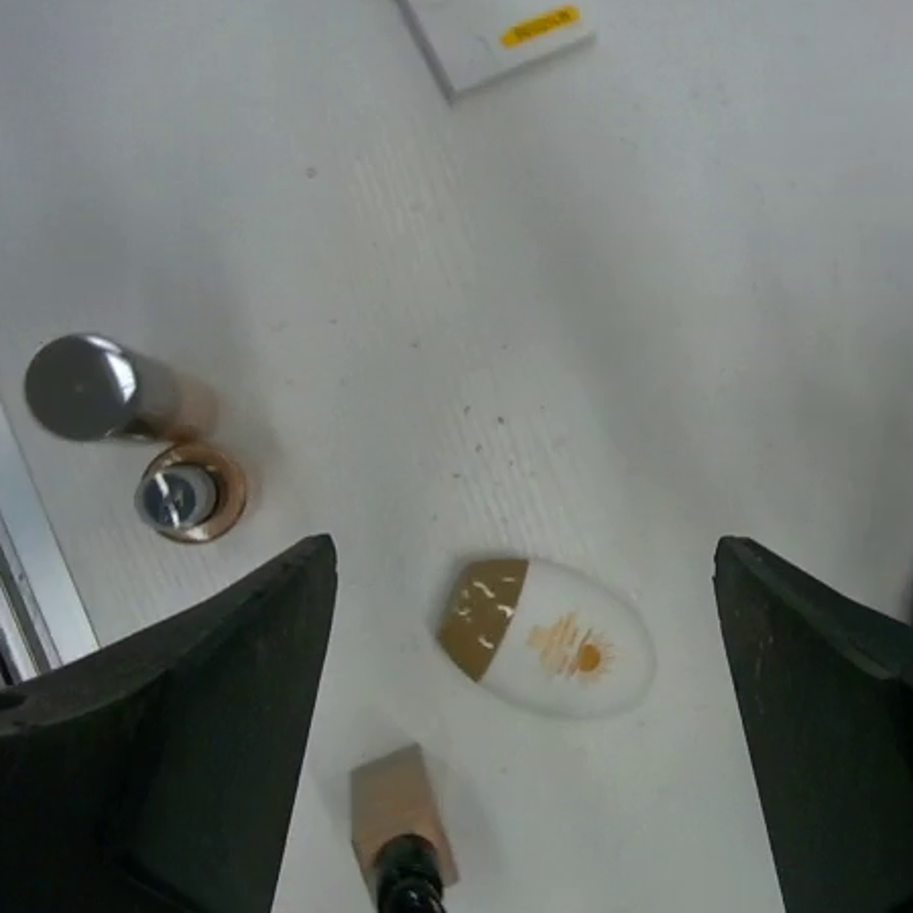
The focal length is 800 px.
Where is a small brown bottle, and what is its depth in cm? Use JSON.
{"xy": [397, 832], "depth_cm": 27.5}
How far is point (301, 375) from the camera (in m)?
0.34
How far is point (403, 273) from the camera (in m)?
0.35
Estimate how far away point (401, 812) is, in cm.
28.5
